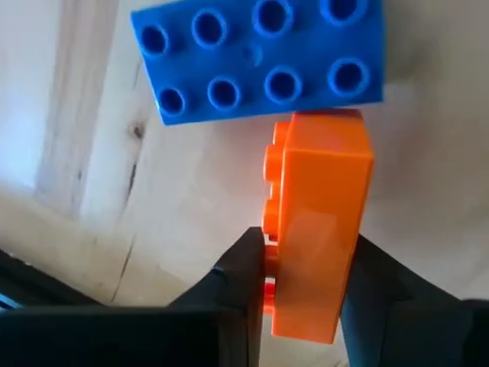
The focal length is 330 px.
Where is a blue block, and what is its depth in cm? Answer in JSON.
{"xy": [248, 57], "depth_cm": 8.0}
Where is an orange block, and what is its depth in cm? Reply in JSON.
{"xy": [320, 157], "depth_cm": 6.8}
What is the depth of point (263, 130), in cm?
11.4
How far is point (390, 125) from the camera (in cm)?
10.3
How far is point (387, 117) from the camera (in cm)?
10.2
